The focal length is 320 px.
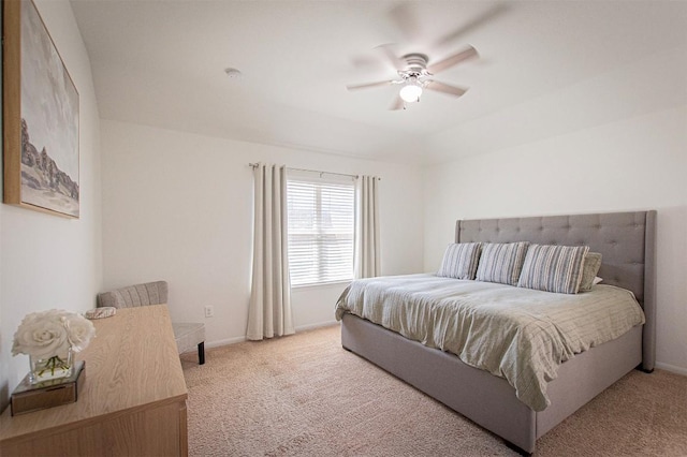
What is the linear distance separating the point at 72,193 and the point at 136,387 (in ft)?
4.06

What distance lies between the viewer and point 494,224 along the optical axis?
4.05 meters

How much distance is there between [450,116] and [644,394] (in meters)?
3.03

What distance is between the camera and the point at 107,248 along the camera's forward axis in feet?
9.91

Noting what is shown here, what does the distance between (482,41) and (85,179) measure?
9.46ft

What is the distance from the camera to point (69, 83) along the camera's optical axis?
1661mm

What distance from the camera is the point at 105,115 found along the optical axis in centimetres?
297

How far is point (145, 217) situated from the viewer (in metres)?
3.20

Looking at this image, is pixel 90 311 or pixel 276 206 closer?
pixel 90 311

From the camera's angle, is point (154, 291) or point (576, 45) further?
point (154, 291)

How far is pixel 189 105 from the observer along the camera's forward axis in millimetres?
3096

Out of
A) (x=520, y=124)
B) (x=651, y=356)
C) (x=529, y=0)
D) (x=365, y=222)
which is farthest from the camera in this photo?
(x=365, y=222)

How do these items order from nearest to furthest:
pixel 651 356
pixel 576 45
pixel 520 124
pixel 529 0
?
1. pixel 529 0
2. pixel 576 45
3. pixel 651 356
4. pixel 520 124

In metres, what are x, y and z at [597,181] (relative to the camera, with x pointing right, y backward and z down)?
(2.58, -3.25, -0.48)

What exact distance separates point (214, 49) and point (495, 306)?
8.85ft

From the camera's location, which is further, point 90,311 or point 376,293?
point 376,293

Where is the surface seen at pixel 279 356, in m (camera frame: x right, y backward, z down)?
(-0.65, -3.25, 1.31)

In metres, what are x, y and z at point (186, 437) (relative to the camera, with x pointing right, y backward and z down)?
(-0.50, -1.02, 0.67)

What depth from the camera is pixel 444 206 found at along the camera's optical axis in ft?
16.0

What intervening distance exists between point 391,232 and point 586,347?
3007 millimetres

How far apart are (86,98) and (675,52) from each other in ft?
13.9

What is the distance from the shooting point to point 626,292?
280 centimetres

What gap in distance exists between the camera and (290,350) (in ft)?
11.2
